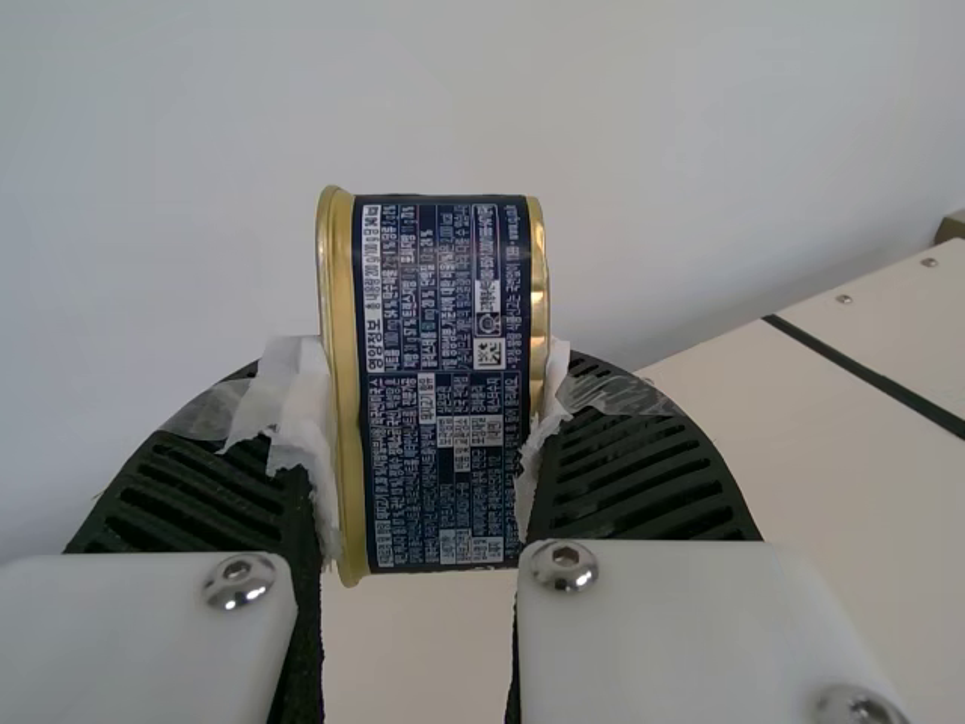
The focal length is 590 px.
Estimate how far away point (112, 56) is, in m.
0.290
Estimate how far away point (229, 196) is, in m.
0.347
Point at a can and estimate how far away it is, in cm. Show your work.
Position in the image: (433, 282)
Edge pixels: (429, 197), (445, 569)
Size in the image = √((445 − 429)² + (569 − 197)²) = 372 px
Actual size ≈ 7.8 cm
Depth = focal length × actual size / size in the image = 590 × 7.8 / 372 = 12.4 cm
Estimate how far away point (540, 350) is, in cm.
11.8
